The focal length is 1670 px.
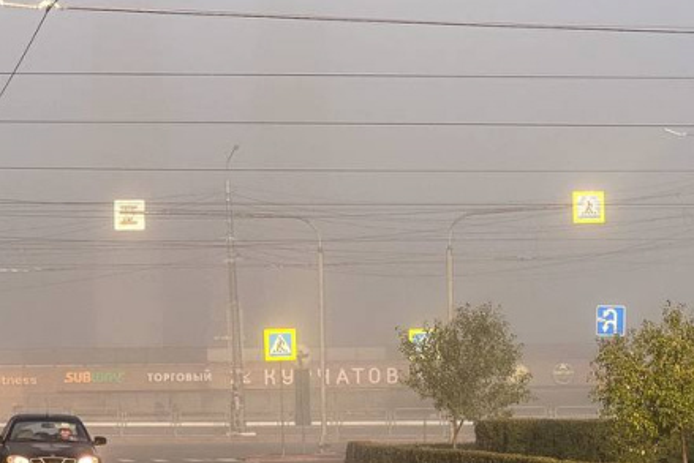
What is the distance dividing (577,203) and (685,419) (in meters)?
19.0

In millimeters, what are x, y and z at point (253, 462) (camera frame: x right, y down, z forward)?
(-3051, 7524, 54865)

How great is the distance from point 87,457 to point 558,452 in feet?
55.1

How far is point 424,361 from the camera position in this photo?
161 feet

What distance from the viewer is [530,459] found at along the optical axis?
117 ft

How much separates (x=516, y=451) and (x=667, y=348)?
13.4 meters

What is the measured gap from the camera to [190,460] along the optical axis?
5595 cm

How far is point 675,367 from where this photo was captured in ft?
106

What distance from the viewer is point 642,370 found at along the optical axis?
3300cm

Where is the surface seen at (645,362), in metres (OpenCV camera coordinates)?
(5.91, 2.59, 33.34)

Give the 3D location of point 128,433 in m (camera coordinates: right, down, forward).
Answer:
(-10.37, 9.60, 79.66)

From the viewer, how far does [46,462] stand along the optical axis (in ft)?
107

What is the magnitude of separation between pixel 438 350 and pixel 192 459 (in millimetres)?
12303

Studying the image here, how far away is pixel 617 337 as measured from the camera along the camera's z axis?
34.1 m

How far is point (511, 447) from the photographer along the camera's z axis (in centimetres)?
4539

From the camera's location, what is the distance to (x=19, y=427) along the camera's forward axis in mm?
34446
